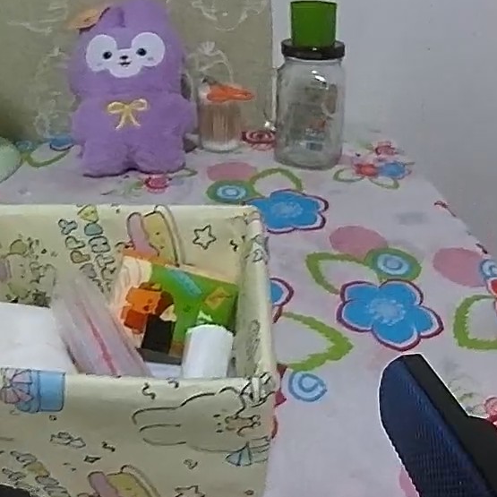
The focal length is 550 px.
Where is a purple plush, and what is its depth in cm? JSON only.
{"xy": [134, 116], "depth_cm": 61.6}
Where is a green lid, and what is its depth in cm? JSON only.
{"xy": [313, 20], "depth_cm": 56.4}
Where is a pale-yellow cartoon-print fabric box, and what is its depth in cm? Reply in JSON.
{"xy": [60, 436], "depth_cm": 22.8}
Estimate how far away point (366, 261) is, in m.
0.45
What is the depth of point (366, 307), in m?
0.40
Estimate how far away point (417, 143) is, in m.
0.76
